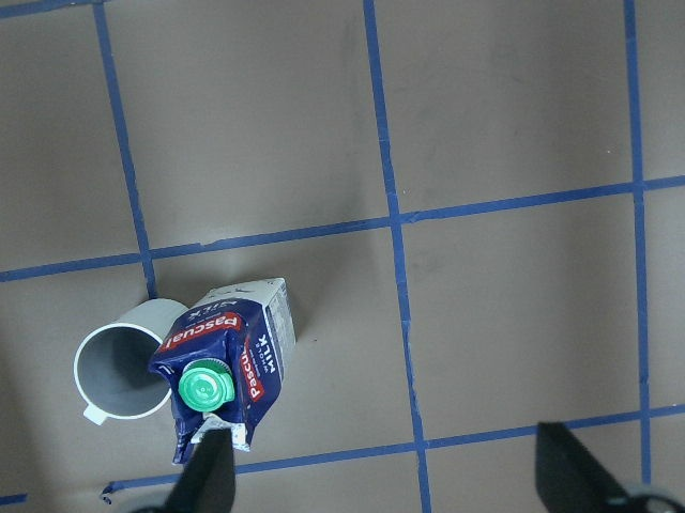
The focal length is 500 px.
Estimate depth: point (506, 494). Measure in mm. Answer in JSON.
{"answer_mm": 532}
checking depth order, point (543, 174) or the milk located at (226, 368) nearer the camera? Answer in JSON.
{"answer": "milk located at (226, 368)"}
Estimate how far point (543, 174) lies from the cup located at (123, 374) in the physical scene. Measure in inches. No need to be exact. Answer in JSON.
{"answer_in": 17}
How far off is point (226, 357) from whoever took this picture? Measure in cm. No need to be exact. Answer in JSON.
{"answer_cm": 32}
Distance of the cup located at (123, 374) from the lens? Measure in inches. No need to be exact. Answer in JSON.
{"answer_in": 18}
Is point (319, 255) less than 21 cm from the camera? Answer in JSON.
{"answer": false}
